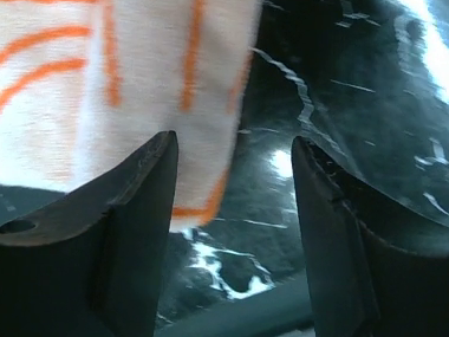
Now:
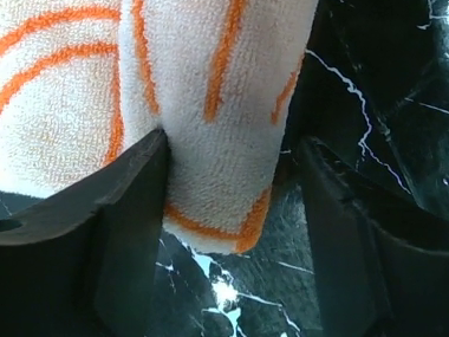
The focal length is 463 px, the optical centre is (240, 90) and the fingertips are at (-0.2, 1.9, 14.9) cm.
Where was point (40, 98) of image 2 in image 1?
[26, 109]
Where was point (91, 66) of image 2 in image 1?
[67, 79]
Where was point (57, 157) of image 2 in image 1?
[45, 158]
